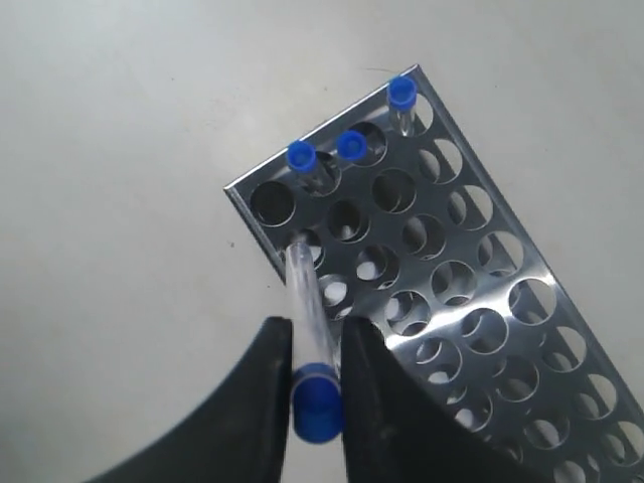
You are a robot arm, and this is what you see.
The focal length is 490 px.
Taking depth into account, what's the distance between the spot at (187, 421) and the spot at (413, 86), in m?

Around 0.160 meters, point to point.

I'm trying to figure out if the spot at (187, 421) or the spot at (116, 449) is closer to the camera. Which?

It looks like the spot at (187, 421) is nearer.

Which of these is closer to the viewer: the spot at (60, 440) or the spot at (263, 376)?

The spot at (263, 376), by the look of it.

What distance separates the spot at (413, 86) from the camera, in m?

Estimated at 0.199 meters.

